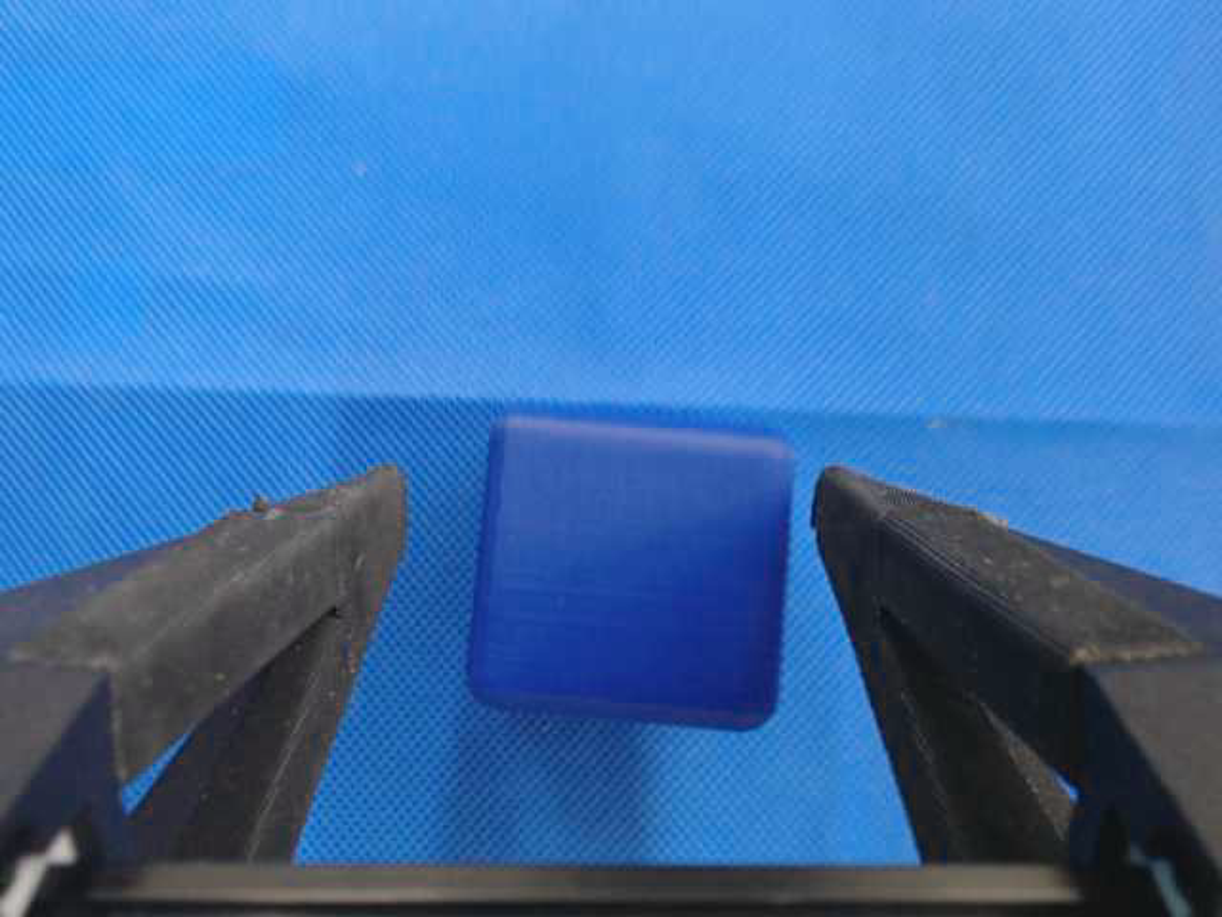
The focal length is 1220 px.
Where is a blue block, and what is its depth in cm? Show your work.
Location: (631, 591)
Edge pixels: (482, 558), (784, 585)
Apparent size = sqrt((784 - 482)**2 + (585 - 558)**2) = 303 px
True size ~ 4.1 cm
Depth = focal length * true size / apparent size = 1220 * 4.1 / 303 = 16.5 cm
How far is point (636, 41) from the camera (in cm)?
21.6
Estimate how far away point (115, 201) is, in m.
0.213
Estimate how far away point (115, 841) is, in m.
0.092
